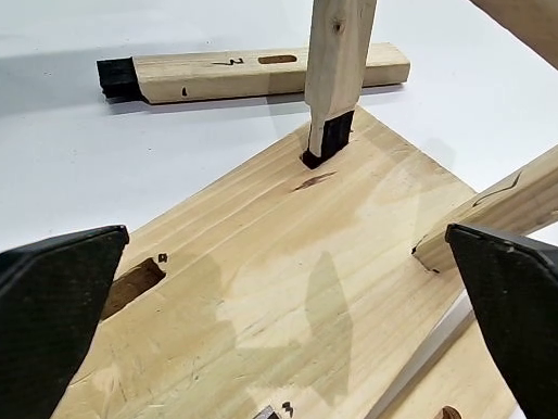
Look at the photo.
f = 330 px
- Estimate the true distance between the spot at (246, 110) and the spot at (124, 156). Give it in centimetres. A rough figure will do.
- 10 centimetres
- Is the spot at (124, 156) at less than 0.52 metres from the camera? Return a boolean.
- true
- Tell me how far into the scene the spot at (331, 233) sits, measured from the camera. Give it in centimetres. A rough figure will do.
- 18 centimetres
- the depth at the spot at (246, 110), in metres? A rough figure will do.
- 0.27 metres
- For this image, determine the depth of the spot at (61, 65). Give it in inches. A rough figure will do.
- 11 inches
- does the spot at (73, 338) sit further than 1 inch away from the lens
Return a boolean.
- true
